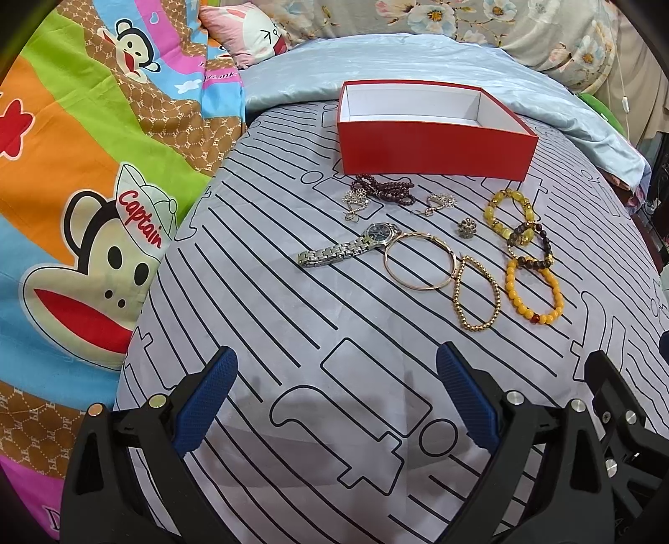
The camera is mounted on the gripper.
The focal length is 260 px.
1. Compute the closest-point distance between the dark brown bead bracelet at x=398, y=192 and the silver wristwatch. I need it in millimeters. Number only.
35
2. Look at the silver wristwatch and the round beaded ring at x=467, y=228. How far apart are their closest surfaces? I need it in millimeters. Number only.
54
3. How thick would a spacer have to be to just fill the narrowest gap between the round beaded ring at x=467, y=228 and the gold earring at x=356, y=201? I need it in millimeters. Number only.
91
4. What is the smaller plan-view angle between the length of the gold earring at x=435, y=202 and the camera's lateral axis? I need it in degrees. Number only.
24
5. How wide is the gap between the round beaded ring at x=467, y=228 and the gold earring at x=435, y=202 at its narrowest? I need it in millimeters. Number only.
29
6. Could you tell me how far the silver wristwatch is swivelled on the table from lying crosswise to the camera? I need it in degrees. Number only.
17
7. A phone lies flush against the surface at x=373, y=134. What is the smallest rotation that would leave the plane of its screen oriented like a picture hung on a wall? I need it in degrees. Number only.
0
